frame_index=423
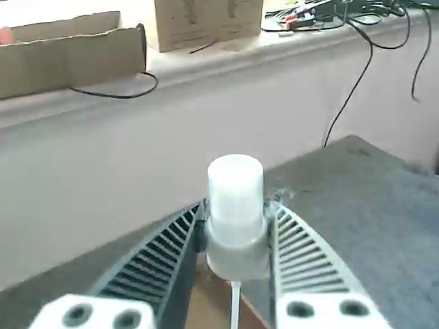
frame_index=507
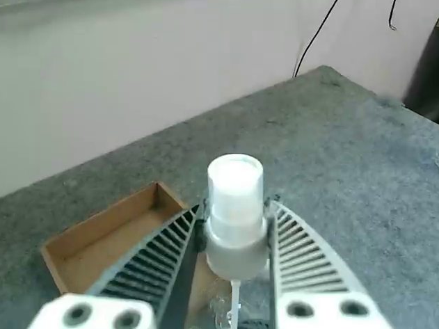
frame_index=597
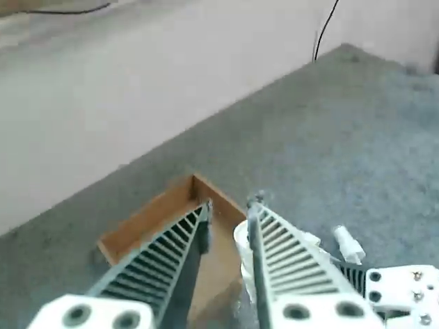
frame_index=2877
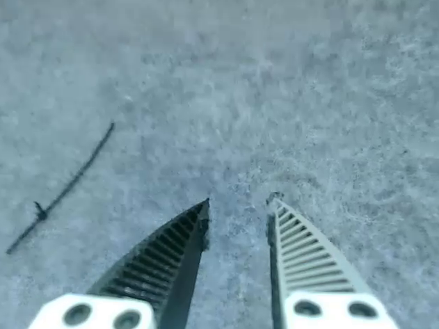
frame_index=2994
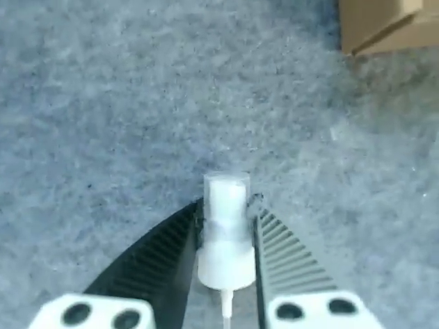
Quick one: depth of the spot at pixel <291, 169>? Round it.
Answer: 0.13 m
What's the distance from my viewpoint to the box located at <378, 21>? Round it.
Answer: 0.09 m
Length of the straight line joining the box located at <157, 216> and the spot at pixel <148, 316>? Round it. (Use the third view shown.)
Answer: 0.36 m
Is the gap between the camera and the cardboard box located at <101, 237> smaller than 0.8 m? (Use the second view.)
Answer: yep
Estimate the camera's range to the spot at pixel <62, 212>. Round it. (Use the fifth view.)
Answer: 0.13 m
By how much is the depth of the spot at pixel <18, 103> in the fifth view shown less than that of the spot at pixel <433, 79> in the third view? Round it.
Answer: 0.46 m
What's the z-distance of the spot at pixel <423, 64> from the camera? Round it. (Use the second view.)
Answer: 1.12 m
